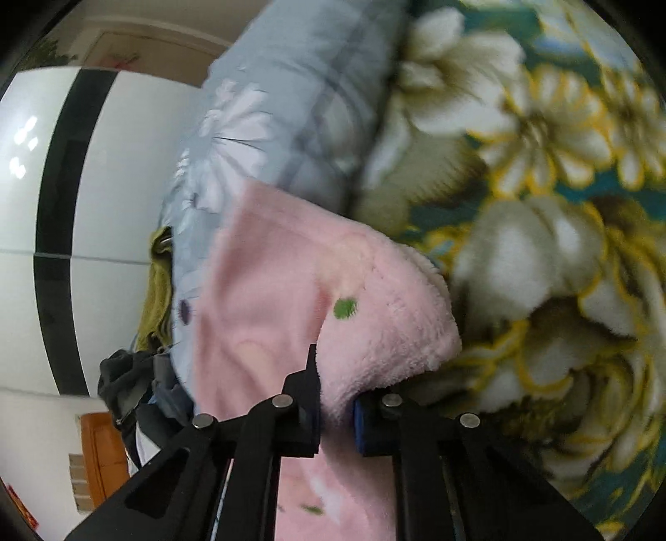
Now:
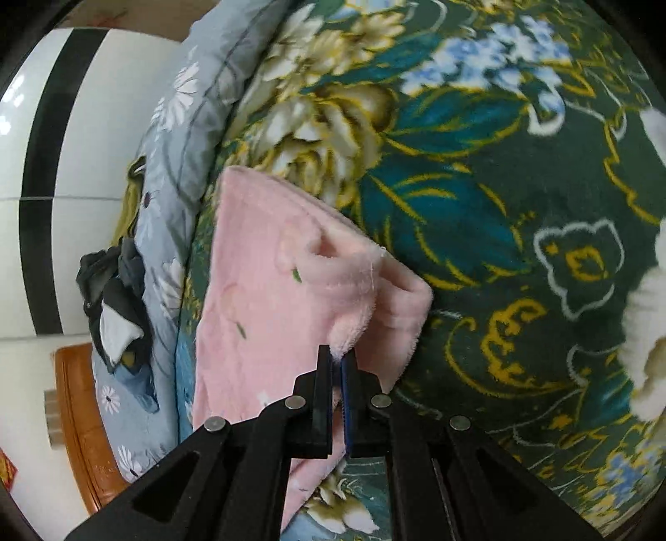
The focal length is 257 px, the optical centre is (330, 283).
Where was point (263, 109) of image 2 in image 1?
[456, 202]
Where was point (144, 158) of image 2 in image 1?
[170, 230]
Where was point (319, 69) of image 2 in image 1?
[581, 151]
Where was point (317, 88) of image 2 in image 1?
[595, 197]
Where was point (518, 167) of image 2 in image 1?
out of view
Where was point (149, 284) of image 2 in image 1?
hidden
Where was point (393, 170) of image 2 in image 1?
out of view
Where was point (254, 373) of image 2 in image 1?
out of view
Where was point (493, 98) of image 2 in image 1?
out of view
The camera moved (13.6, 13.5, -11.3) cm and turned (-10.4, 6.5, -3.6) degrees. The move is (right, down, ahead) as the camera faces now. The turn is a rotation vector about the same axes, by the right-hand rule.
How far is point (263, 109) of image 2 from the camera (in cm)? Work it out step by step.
Same point in image 1: (456, 202)
Lens distortion: too large to triangulate
Depth by eye ≈ 23.6 cm
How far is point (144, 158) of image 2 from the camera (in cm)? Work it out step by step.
Same point in image 1: (170, 230)
Lens distortion: too large to triangulate
Depth by eye ≈ 53.8 cm
